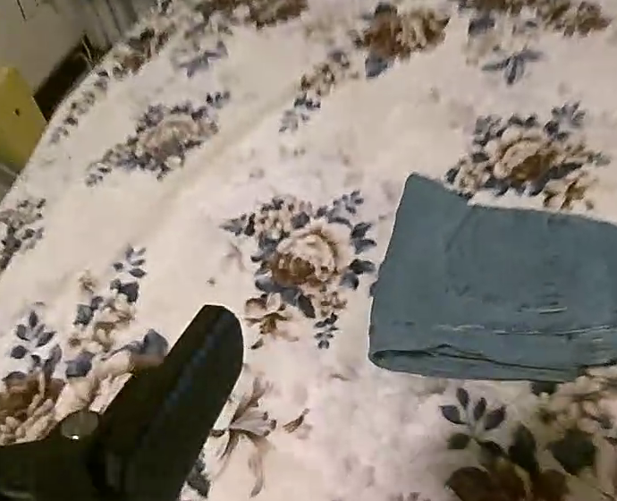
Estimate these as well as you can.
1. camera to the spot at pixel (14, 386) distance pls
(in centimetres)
The spot at pixel (14, 386) sits about 64.3 centimetres away.
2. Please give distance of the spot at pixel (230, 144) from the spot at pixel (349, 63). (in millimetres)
Just about 249 millimetres.
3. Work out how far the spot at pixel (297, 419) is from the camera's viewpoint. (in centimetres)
The spot at pixel (297, 419) sits about 55.5 centimetres away.
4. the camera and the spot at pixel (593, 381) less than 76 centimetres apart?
Yes.
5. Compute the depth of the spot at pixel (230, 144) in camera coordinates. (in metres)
0.822 metres, roughly.
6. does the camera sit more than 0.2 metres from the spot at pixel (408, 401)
Yes.
